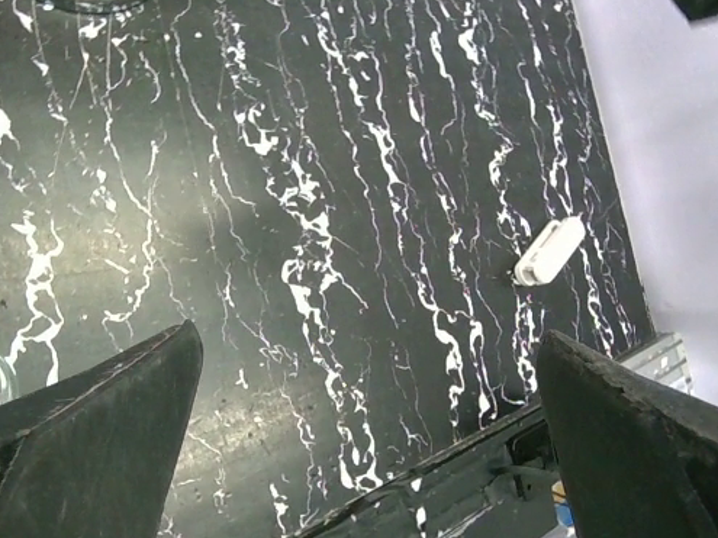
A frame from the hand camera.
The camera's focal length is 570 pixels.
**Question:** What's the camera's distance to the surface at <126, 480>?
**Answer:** 10.8 centimeters

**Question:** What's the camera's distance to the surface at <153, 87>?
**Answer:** 43.9 centimeters

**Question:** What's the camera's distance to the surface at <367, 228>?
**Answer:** 53.6 centimeters

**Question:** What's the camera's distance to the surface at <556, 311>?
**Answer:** 67.6 centimeters

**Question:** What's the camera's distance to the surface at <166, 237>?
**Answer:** 43.1 centimeters

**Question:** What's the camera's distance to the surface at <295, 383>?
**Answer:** 47.6 centimeters

